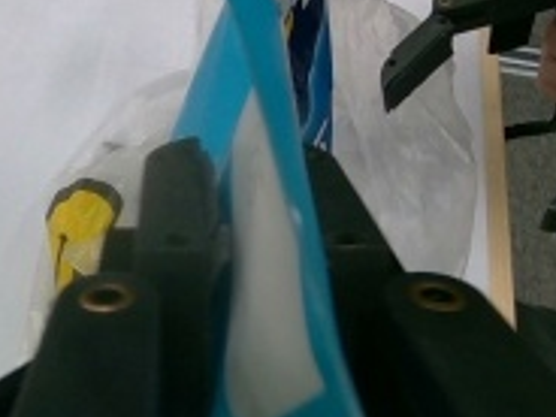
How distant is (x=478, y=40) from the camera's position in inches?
17.06

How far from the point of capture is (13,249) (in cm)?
30.6

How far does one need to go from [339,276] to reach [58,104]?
308 millimetres

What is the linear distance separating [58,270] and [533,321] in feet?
1.059

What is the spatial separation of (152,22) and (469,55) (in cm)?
19.9

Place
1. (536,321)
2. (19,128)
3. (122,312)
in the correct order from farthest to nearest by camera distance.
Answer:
(536,321)
(19,128)
(122,312)

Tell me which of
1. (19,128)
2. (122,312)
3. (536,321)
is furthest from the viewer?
(536,321)

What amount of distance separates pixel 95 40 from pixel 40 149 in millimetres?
85

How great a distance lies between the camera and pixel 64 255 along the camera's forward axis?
0.863 ft

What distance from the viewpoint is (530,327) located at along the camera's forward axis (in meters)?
0.452

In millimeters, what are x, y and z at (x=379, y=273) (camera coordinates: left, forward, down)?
(-12, 82, 8)

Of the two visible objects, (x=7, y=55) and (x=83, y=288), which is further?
(x=7, y=55)

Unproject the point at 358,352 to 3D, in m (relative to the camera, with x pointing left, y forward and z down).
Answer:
(-0.009, 0.079, 0.016)

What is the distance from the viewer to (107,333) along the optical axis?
0.065 meters

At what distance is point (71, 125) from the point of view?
34.7 cm

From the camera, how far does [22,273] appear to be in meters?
0.301

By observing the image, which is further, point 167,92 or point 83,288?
point 167,92

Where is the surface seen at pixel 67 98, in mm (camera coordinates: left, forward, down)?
(119, 356, -62)

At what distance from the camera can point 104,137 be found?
34.6 centimetres

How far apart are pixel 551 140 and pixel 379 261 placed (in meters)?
1.339

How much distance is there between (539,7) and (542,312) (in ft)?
0.828

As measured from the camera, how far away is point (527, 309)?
47.2 centimetres

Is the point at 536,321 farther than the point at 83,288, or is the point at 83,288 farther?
the point at 536,321
